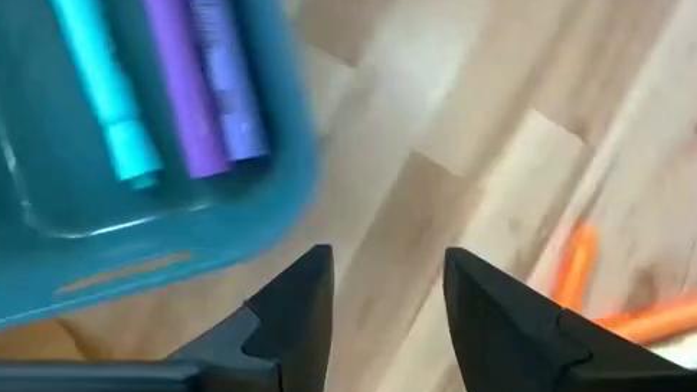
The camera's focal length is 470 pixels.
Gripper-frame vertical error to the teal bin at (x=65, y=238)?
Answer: The up/down offset of the teal bin at (x=65, y=238) from the tool axis, in the end effector's frame, is 1.2 inches down.
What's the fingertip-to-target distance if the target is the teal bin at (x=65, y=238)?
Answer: From the end effector fingertips to the teal bin at (x=65, y=238) it is 6.3 inches.
